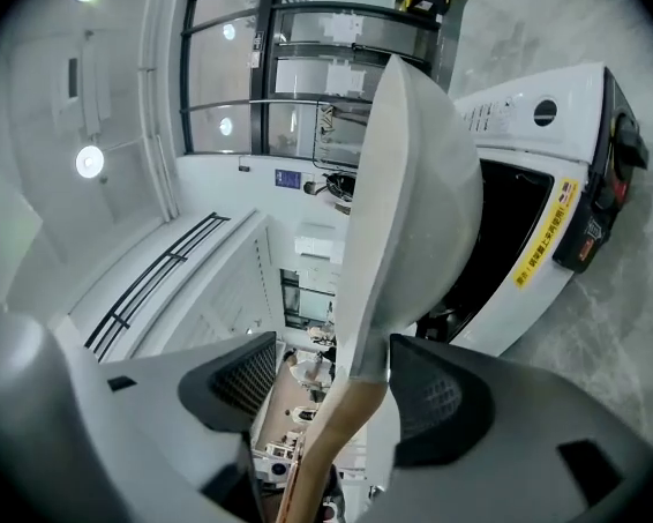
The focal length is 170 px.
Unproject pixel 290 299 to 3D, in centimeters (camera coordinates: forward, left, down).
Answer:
(469.2, 99.5, 104.7)

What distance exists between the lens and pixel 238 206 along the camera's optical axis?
274.8 cm

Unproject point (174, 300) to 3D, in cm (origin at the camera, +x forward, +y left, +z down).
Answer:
(145.6, 155.8, 41.8)

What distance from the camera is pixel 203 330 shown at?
77.06 inches

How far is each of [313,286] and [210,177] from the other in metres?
2.67

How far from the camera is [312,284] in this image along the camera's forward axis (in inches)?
126.80

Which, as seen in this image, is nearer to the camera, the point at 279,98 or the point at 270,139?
the point at 279,98

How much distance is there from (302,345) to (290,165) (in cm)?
476.2

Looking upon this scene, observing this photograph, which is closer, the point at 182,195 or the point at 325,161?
the point at 325,161

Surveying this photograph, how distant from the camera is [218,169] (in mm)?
2355

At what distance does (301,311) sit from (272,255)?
7.216ft

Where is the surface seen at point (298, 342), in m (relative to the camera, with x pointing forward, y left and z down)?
(5.060, 0.863, 2.470)

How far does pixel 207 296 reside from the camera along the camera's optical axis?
1729mm

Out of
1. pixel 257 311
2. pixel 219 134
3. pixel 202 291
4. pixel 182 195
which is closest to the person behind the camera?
pixel 202 291

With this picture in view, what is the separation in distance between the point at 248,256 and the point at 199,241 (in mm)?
864

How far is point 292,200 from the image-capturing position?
8.410 feet

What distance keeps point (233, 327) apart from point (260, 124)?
10.794ft

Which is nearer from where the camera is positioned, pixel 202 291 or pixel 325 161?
pixel 202 291

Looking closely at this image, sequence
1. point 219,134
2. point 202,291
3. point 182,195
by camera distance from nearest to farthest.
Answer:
1. point 202,291
2. point 219,134
3. point 182,195

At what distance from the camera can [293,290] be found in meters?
4.41

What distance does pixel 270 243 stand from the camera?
3195 millimetres

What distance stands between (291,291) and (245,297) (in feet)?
4.94

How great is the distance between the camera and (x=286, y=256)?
3355 millimetres
